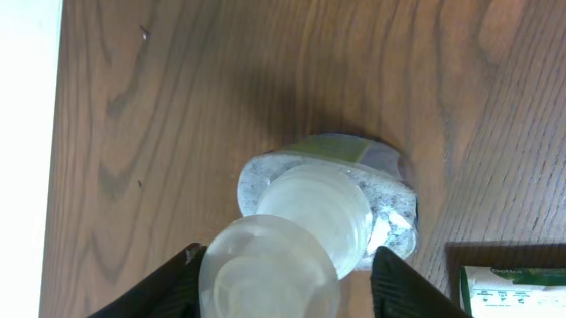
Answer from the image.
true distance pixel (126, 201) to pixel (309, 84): 203 mm
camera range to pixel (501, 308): 187 mm
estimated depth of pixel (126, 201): 305 mm
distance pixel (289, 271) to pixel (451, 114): 171 mm
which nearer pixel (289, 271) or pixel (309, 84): pixel (289, 271)
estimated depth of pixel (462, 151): 204 mm
